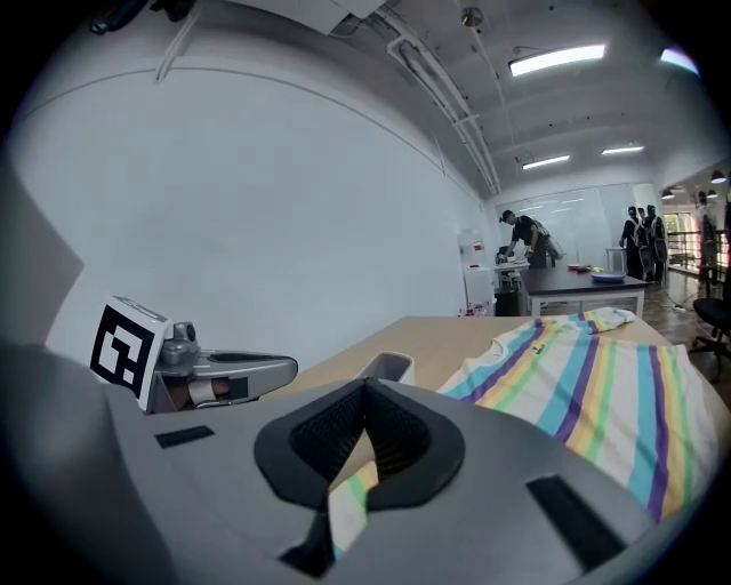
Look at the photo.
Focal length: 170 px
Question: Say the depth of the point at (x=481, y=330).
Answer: That's 0.516 metres.

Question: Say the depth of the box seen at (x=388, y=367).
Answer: That's 0.351 metres.

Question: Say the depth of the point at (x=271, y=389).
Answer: That's 0.140 metres.

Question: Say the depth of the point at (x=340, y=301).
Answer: That's 0.690 metres.

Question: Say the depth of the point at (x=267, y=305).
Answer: That's 0.499 metres.

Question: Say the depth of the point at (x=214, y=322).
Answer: That's 0.389 metres.

